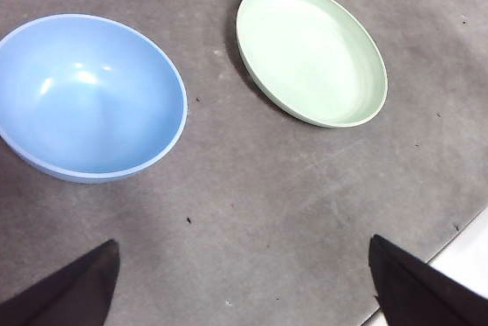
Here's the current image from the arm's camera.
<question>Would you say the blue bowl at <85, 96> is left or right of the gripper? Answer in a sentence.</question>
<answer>Compared with the jaws, the blue bowl at <85, 96> is off to the left.</answer>
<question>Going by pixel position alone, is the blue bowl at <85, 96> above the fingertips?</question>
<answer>Yes.</answer>
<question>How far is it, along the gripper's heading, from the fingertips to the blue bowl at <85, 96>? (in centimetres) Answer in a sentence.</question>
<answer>The remaining forward travel before the fingers are even with the blue bowl at <85, 96> is 22 centimetres.</answer>
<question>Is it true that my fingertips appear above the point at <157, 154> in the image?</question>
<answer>No.</answer>
